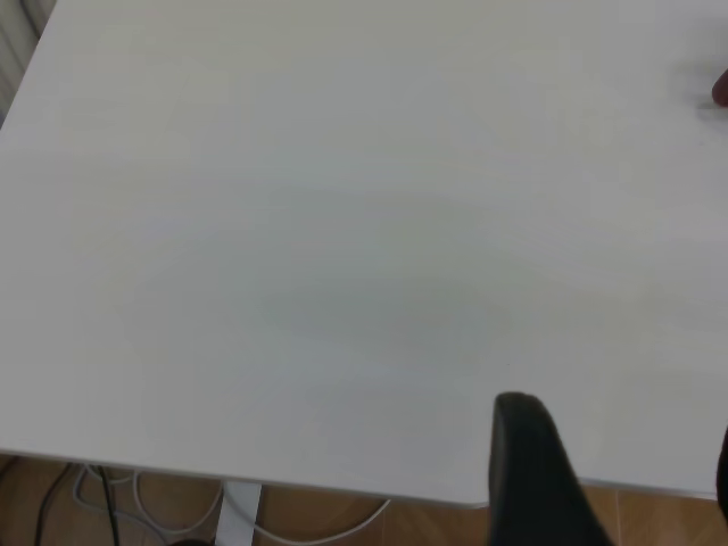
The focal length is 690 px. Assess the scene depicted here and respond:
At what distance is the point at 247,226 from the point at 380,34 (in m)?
0.22

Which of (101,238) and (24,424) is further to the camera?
(101,238)

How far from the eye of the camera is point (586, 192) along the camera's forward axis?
559mm

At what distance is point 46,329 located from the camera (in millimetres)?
496

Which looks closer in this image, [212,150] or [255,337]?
[255,337]

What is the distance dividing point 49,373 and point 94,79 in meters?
0.26

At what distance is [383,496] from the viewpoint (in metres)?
0.46

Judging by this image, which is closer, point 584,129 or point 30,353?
point 30,353

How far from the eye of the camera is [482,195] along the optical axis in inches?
21.88

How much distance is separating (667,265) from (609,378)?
10.7 centimetres

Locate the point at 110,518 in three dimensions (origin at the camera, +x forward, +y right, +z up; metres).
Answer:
(1.175, -0.435, -0.396)

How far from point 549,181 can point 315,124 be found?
0.647ft

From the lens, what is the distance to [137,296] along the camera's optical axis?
0.51 metres

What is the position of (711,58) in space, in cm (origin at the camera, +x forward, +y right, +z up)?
(62.4, 30.1, 19.8)

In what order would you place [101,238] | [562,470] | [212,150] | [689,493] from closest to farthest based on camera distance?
1. [562,470]
2. [689,493]
3. [101,238]
4. [212,150]

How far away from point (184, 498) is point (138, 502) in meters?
0.08

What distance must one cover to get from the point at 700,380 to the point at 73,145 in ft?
1.67

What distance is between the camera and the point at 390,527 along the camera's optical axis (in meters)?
1.18

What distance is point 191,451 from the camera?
0.46m

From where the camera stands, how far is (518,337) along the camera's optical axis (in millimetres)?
504

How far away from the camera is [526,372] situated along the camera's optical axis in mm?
492

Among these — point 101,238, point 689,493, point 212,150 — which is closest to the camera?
point 689,493

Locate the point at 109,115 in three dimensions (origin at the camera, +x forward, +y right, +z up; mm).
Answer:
(578, -215, 137)
